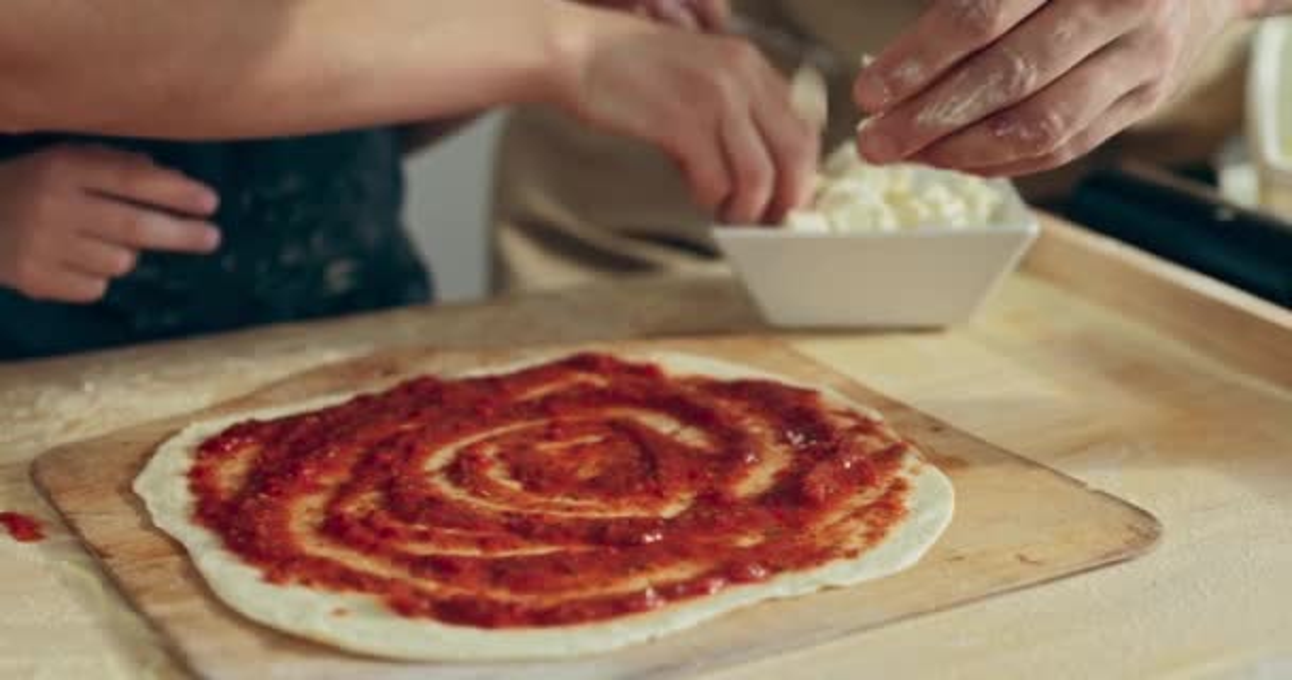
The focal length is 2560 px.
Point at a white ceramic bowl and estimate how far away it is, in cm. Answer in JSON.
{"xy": [880, 270], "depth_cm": 118.9}
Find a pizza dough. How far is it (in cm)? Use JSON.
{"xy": [511, 642], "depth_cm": 91.2}
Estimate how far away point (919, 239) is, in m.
1.173
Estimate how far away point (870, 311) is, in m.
1.209
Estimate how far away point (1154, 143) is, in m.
1.424
